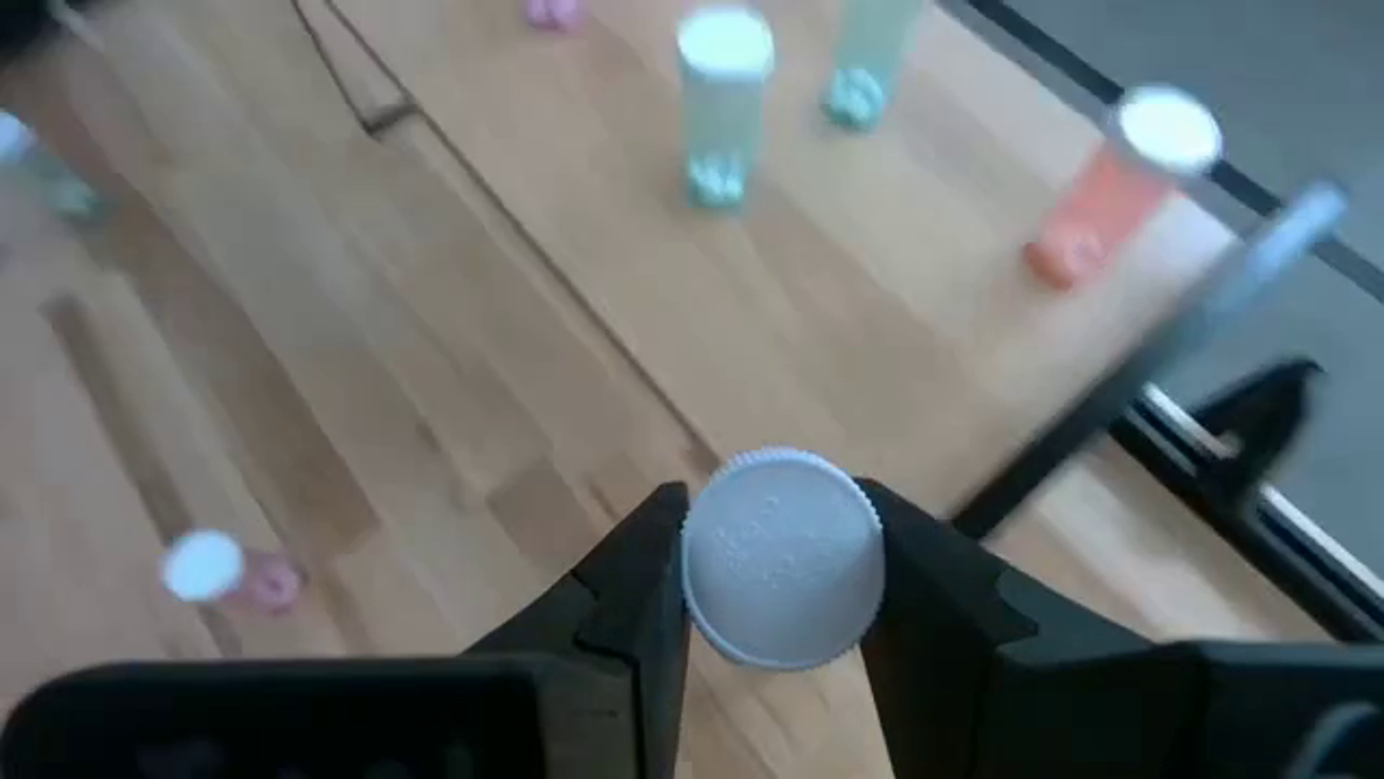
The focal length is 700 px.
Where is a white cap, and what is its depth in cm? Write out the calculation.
Pixel: (781, 529)
Edge pixels: (782, 449), (782, 669)
Size in the image = 669 − 449 = 220 px
Physical size ≈ 2.7 cm
Distance from the camera = focal length × physical size ÷ size in the image = 700 × 2.7 ÷ 220 = 8.6 cm
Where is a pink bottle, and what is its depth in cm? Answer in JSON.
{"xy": [1160, 150], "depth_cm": 18.1}
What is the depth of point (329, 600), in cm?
33.1
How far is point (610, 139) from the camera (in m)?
0.26
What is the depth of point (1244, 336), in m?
1.38
